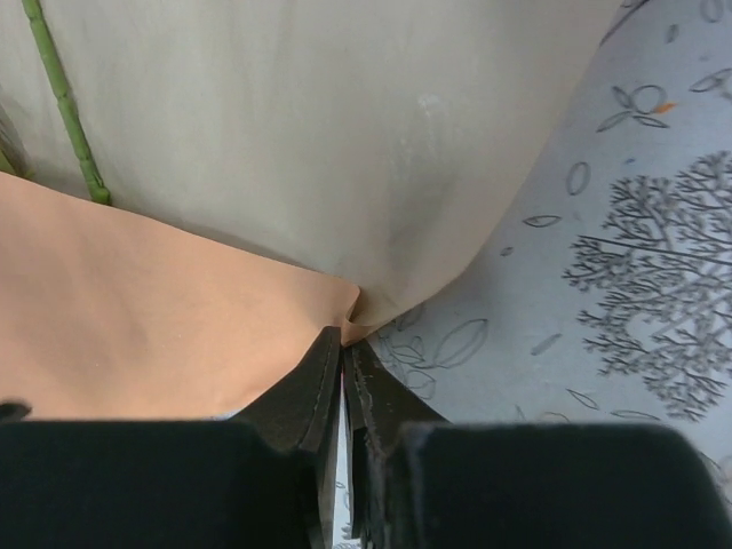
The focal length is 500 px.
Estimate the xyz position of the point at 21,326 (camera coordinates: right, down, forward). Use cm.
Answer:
(-14.8, 2.2, 20.4)

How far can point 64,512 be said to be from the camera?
0.029 metres

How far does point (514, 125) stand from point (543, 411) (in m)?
0.075

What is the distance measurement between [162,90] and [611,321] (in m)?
0.148

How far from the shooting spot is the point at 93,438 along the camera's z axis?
32 millimetres

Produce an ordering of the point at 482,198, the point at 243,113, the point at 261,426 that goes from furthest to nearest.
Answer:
the point at 243,113 → the point at 482,198 → the point at 261,426

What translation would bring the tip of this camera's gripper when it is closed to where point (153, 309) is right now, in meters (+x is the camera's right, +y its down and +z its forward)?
(-0.070, -0.007, 0.026)

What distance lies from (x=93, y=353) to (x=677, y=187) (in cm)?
20.3

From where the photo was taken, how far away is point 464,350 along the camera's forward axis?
0.454ft

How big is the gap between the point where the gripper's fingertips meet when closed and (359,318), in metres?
0.008

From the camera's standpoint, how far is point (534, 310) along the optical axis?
0.127 metres

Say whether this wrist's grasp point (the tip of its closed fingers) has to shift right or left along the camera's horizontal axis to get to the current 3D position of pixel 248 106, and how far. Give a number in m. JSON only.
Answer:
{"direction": "left", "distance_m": 0.028}

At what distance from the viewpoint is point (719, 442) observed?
4.63 inches

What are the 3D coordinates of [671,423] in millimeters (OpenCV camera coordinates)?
(74, 36, 121)

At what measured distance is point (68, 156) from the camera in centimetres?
18.5

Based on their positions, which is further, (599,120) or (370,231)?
(370,231)

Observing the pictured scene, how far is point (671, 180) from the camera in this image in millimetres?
107

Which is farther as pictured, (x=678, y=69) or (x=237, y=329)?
(x=237, y=329)

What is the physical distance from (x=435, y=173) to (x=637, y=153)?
4.5 cm

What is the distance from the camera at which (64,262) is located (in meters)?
0.184

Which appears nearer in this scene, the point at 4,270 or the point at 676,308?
the point at 676,308

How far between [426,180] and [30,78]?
0.526 ft

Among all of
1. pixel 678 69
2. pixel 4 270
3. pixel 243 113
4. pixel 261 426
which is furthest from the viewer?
pixel 4 270

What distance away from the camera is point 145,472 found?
0.102 ft

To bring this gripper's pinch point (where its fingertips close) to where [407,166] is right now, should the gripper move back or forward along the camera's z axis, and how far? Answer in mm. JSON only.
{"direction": "back", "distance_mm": 19}

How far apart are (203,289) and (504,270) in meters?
0.098

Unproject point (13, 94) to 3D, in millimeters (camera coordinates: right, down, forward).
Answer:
(-139, -71, 188)
